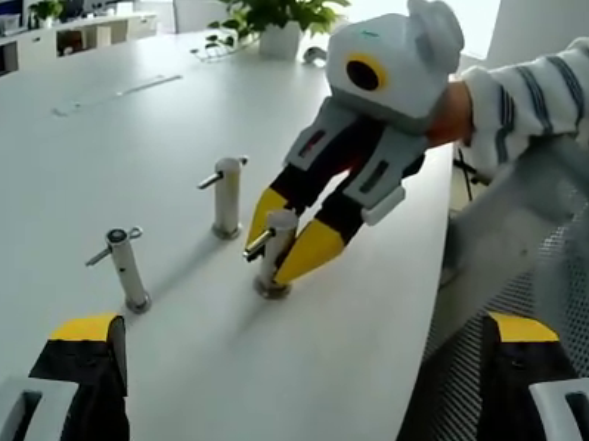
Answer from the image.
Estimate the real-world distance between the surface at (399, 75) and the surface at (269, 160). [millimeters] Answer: 233
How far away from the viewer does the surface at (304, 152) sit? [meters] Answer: 0.216
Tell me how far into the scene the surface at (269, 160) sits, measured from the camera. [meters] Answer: 0.370
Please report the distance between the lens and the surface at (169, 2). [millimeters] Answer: 2892
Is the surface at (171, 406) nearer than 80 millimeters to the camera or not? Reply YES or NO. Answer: NO
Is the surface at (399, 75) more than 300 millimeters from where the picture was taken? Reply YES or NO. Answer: NO
